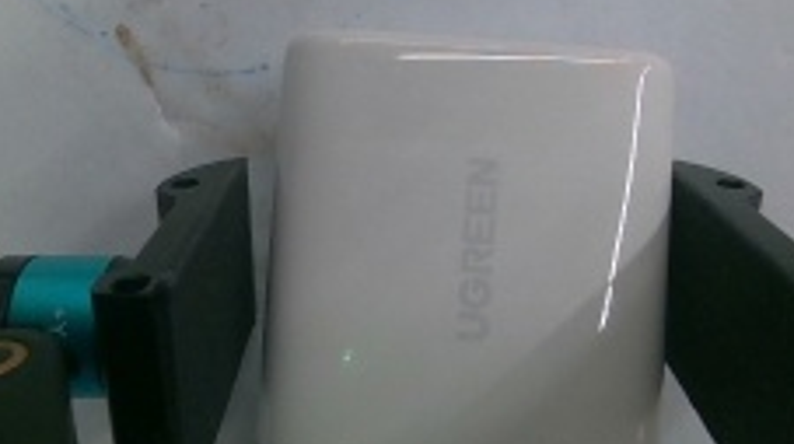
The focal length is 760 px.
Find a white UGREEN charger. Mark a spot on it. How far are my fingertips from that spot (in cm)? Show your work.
Where the fingertips would meet: at (446, 260), depth ~ 11.4 cm
White UGREEN charger: at (466, 351), depth ~ 8.1 cm
Forward = object depth - fingertip depth = 8.1 - 11.4 = -3.3 cm
Right of the fingertips ~ -0.1 cm
Down from the fingertips ~ 0.8 cm
Distance = sqrt(forward**2 + right**2 + down**2) = sqrt((-3.3)**2 + (-0.1)**2 + 0.8**2) = 3.4 cm
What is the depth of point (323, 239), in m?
0.081
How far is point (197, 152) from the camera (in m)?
0.113
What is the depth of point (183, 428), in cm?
7.1
